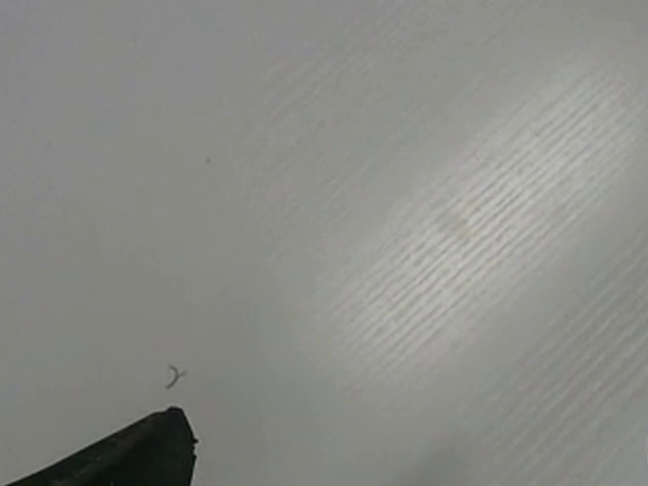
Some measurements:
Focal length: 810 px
(1) Using depth, how far is the point at (x=165, y=15) from the point at (x=220, y=374) in centimetres? A rough figure will do. Number only.
Solution: 13
(2) Between the point at (x=165, y=15) and the point at (x=70, y=466), which is further from where the shot was taken?
Solution: point at (x=165, y=15)
(3) Camera-to-point at (x=478, y=462) range in centimetres? A rough figure will do. Number only.
Solution: 28
(4) i need the depth for the point at (x=128, y=462)
I need it in centimetres. A rough figure will do. Number only.
Solution: 13
(5) Where along the depth axis is the point at (x=220, y=374), counting from the camera in centimetres? A rough figure will do. Number only.
Solution: 28
(6) Please tell me the depth of the point at (x=245, y=109) as seen from the camera. I need it in centimetres. A rough figure will do. Number only.
Solution: 30
(7) Check whether the distance from the camera to the point at (x=646, y=130) is below 12 centimetres. Yes or no?
Solution: No
